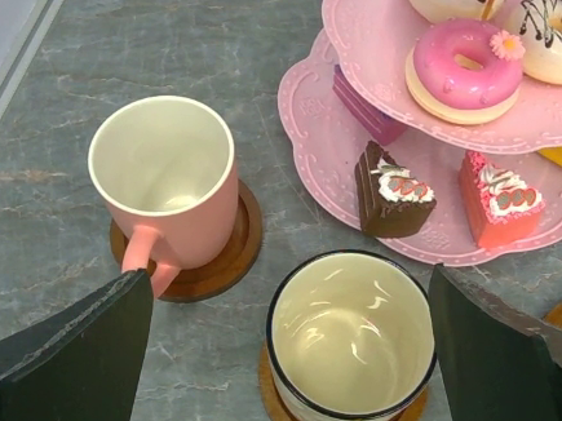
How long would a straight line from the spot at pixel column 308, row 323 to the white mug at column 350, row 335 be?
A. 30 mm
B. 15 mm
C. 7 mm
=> A
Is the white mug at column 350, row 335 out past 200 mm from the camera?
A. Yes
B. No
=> A
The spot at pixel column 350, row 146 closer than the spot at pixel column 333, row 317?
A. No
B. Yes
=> A
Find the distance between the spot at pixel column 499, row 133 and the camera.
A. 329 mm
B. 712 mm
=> A
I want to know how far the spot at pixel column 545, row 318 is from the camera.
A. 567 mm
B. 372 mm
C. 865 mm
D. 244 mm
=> B
